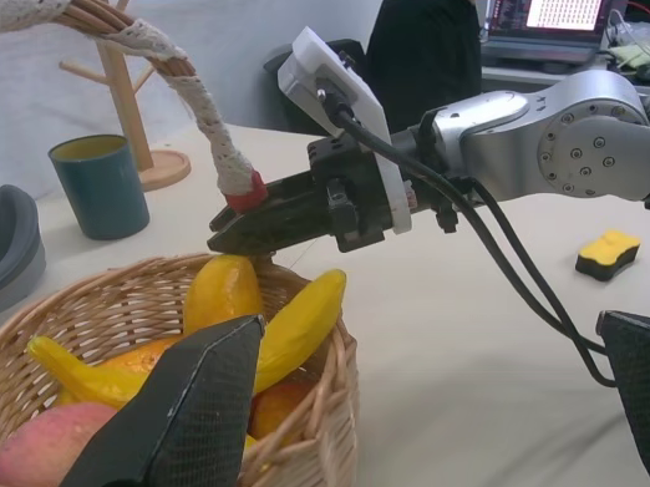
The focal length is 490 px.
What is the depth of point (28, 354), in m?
0.259
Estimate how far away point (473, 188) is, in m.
0.267
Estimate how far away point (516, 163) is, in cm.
25.9
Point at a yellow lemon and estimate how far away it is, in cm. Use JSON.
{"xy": [223, 292], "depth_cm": 27.3}
